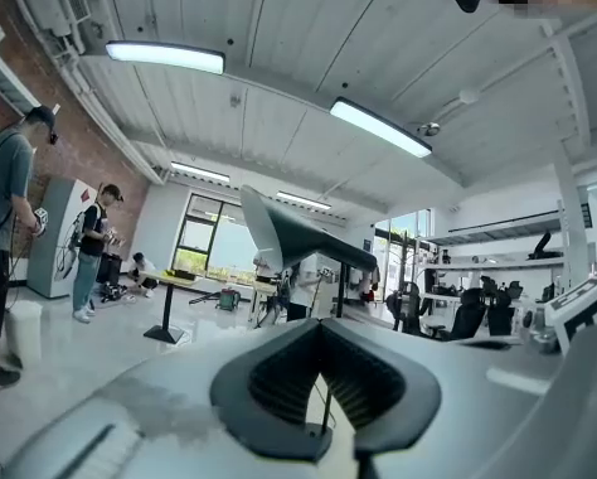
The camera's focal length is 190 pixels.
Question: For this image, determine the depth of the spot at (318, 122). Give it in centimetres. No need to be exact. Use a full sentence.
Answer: The spot at (318, 122) appears at a camera distance of 199 cm.

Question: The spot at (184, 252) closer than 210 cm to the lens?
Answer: no

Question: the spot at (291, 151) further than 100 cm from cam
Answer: yes

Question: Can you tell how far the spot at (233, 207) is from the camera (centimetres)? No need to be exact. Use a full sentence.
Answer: From the viewpoint of this photo, the spot at (233, 207) is 469 cm away.

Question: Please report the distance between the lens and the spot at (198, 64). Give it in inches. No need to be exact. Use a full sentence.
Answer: The camera sees the spot at (198, 64) at a depth of 41 in.

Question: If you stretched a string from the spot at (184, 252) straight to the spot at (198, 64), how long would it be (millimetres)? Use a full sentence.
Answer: A straight line from the spot at (184, 252) to the spot at (198, 64) would be 4276 mm long.

